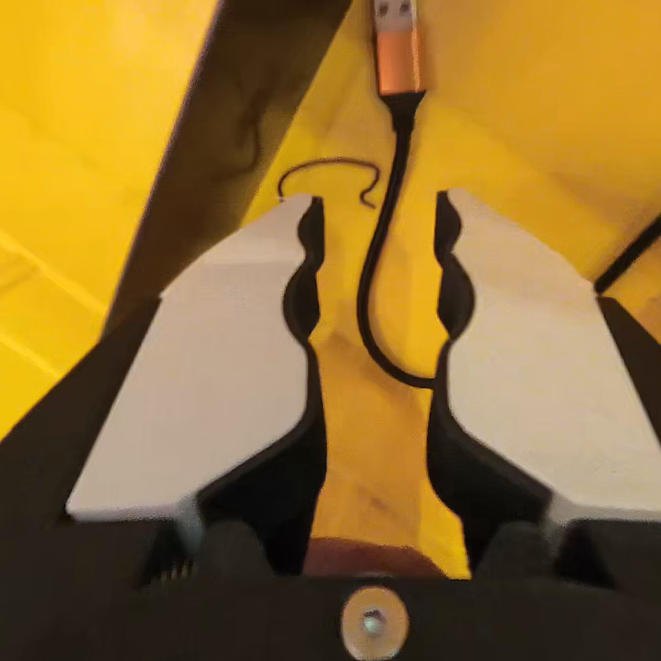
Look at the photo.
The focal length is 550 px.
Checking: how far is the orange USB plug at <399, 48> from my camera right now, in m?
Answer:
0.146 m
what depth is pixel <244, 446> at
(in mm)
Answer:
73 mm
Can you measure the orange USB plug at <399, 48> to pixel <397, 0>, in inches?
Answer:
0.5 in
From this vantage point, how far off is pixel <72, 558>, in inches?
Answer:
2.6 in
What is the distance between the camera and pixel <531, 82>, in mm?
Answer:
144 mm
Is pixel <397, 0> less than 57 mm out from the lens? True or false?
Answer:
False
